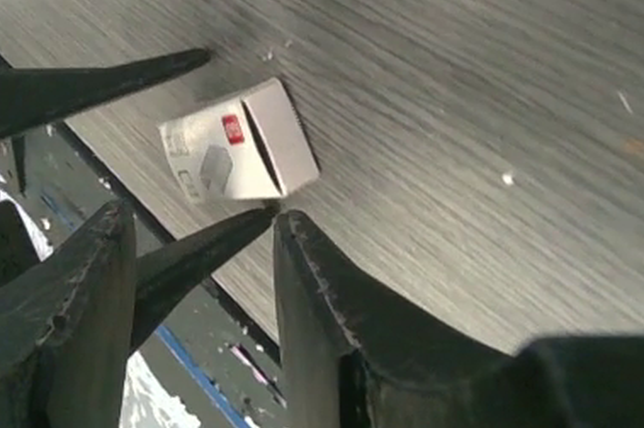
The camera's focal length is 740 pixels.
Before I do anything, I need to know how wide the cardboard staple box is.
Approx. 2.9 centimeters
